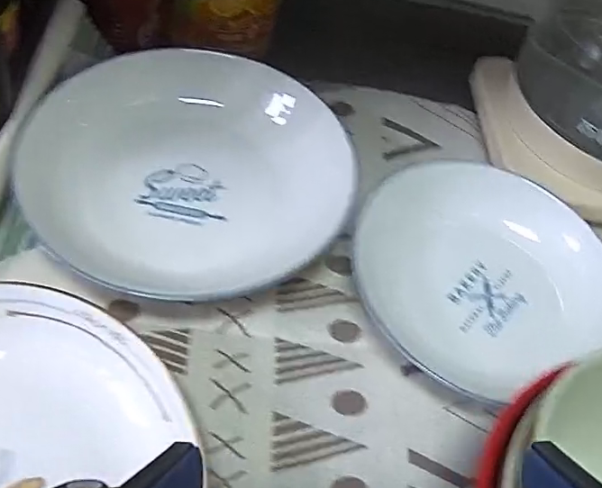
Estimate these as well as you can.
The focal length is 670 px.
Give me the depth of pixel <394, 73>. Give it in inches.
20.1
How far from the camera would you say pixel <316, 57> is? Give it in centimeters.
50.8
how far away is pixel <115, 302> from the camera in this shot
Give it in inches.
13.9
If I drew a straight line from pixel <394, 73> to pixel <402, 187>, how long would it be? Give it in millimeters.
148
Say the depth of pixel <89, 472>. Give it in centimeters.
28.5
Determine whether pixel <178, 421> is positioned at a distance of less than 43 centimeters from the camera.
Yes.
